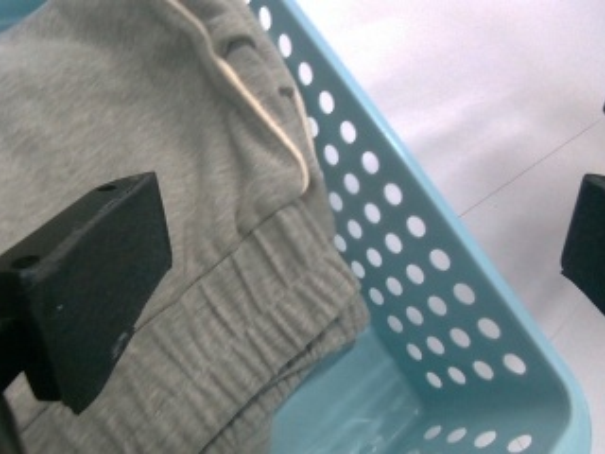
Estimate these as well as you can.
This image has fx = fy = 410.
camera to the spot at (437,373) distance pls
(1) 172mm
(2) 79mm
(1)
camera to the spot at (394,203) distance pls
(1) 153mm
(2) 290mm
(1)
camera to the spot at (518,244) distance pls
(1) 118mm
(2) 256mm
(2)
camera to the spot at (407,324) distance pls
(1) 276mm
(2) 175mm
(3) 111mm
(2)
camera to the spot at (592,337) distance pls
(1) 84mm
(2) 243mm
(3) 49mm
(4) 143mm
(2)
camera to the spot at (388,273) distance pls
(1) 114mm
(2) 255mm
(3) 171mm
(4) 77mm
(3)
